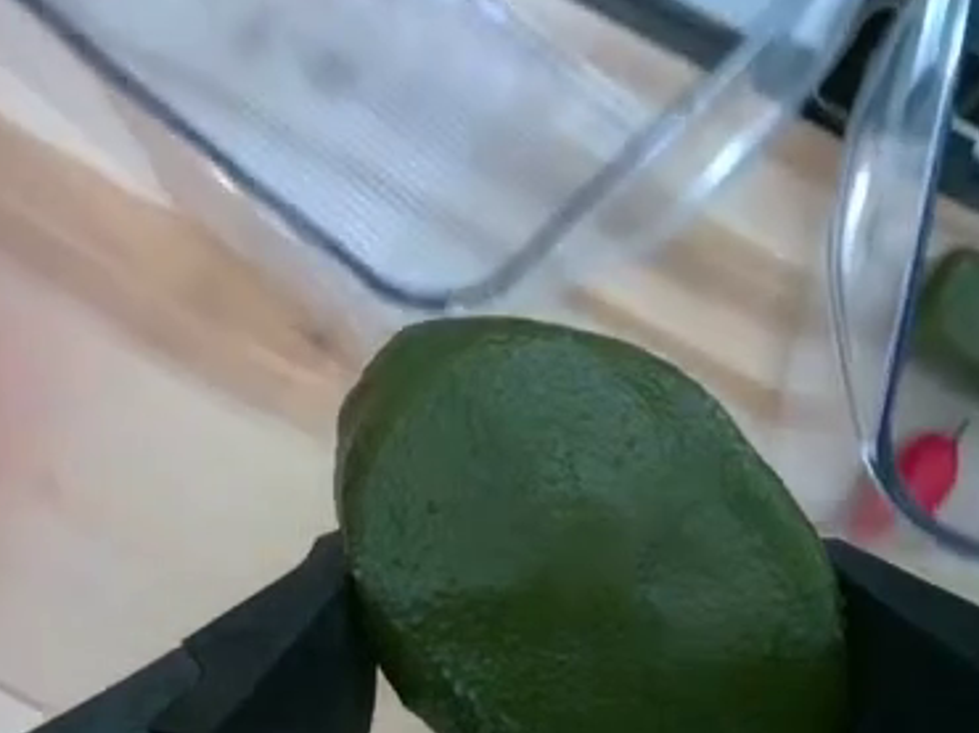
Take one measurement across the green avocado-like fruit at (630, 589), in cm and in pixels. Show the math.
Physical size ≈ 5.1 cm
Edge pixels: (365, 627), (826, 562)
Size in pixels = sqrt((826 - 365)^2 + (627 - 562)^2) = 466 px
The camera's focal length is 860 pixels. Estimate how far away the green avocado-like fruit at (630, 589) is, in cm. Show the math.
Distance from the camera = focal length * physical size / size in pixels = 860 * 5.1 / 466 = 9.4 cm
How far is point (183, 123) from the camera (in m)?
0.267
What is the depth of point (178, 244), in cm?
25.5
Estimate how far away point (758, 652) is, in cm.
9.0
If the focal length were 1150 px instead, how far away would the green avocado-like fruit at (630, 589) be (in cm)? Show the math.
Distance from the camera = focal length * physical size / size in pixels = 1150 * 5.1 / 466 = 12.6 cm
